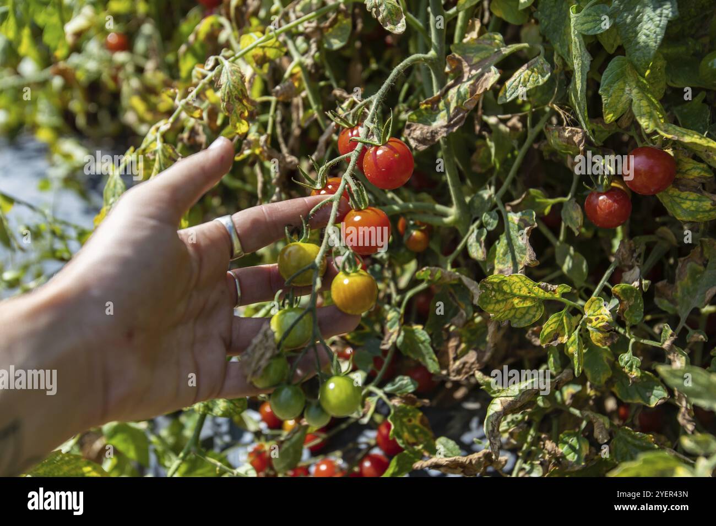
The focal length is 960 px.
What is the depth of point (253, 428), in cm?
65.5
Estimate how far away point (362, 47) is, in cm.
66.7
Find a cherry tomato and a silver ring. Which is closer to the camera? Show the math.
Cherry tomato: pixel (389, 164), depth ≈ 49.5 cm
Silver ring: pixel (233, 236), depth ≈ 54.8 cm
Compare the depths: 49.5 < 54.8
Closer to the camera: cherry tomato
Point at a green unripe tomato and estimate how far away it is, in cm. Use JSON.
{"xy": [299, 261], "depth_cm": 48.6}
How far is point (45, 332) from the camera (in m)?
0.469
